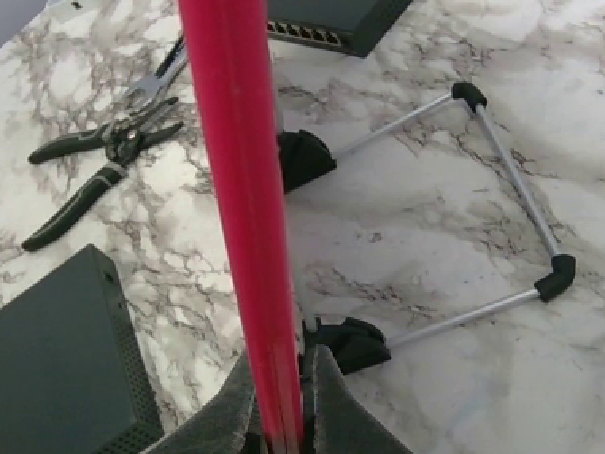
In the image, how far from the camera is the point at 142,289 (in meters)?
0.426

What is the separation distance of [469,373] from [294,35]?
323 mm

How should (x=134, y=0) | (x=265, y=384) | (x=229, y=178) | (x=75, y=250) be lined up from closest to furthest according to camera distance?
(x=229, y=178)
(x=265, y=384)
(x=75, y=250)
(x=134, y=0)

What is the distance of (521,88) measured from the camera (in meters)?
0.380

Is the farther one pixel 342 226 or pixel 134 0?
pixel 134 0

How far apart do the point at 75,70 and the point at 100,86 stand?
6.8 centimetres

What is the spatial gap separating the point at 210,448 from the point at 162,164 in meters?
0.438

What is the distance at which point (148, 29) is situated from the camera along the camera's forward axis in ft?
2.132

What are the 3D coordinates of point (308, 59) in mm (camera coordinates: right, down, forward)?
(5, -129, 495)

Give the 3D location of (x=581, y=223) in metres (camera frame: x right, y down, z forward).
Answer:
(0.141, -0.002, 0.308)

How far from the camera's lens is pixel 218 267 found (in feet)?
1.335

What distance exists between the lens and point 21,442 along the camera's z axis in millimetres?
361

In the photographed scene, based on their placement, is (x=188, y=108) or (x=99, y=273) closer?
(x=99, y=273)

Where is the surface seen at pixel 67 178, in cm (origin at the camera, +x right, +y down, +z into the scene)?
(-20.5, -4.2, 55.5)

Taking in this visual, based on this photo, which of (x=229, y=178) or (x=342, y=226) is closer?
(x=229, y=178)

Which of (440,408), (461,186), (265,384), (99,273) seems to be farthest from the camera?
(99,273)

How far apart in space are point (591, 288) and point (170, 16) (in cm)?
50.6

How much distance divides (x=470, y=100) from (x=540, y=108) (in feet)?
0.142

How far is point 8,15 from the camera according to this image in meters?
0.830

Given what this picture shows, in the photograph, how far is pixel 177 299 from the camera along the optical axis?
1.332 ft

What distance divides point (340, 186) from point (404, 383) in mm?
145

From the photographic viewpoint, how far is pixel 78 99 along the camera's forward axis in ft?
2.071

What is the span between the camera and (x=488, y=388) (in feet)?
0.918
